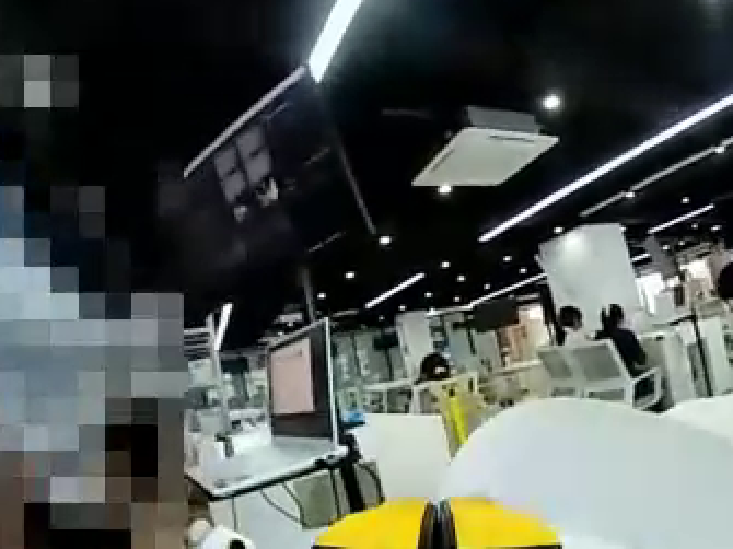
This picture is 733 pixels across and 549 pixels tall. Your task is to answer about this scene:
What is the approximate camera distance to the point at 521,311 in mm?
5131

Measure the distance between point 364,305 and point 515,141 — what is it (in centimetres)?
267.3

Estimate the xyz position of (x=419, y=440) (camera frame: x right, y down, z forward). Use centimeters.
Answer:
(23.7, 79.6, 209.4)

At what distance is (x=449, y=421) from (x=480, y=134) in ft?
6.539

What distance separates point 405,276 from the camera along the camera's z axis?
5.345m

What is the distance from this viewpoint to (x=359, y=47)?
8.242 feet

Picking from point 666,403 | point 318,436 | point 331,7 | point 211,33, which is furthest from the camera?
point 666,403

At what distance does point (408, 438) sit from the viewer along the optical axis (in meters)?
2.091

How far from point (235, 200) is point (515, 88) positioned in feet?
9.111

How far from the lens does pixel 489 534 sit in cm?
9.5

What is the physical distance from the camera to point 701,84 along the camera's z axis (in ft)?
9.642

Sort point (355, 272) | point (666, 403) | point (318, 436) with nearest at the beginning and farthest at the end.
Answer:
point (318, 436) < point (666, 403) < point (355, 272)

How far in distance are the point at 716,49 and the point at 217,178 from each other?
3668 millimetres

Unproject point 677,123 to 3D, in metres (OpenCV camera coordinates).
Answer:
(2.836, -1.469, 3.416)

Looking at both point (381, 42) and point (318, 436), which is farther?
point (381, 42)

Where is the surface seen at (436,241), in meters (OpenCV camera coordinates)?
(0.831, -0.395, 5.452)

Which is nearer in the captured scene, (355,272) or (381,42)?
(381,42)

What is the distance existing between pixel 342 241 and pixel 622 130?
13.171 feet

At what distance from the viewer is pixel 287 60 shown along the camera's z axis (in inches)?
98.74

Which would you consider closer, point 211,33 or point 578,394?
point 211,33

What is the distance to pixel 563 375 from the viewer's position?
3.569 m

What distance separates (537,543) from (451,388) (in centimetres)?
269.2

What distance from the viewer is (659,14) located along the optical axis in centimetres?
222.8
